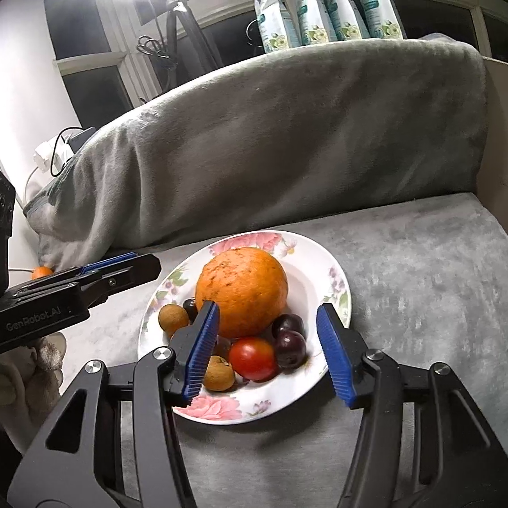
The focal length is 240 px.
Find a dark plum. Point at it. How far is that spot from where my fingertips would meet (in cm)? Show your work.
Where the fingertips would meet: at (267, 312), depth ≈ 12.9 cm
Dark plum: at (286, 321), depth ≈ 16.0 cm
Ahead = object depth − fingertip depth = 16.0 − 12.9 = 3.1 cm
Right of the fingertips ≈ 1.3 cm
Down from the fingertips ≈ 1.5 cm
Total distance = √(ahead² + right² + down²) = √(3.1² + 1.3² + 1.5²) = 3.7 cm
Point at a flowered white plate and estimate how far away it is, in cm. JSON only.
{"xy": [317, 279], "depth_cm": 18.7}
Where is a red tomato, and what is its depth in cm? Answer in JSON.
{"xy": [251, 355], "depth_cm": 14.2}
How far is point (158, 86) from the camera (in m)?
0.84
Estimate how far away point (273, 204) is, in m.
0.28
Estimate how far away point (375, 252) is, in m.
0.21
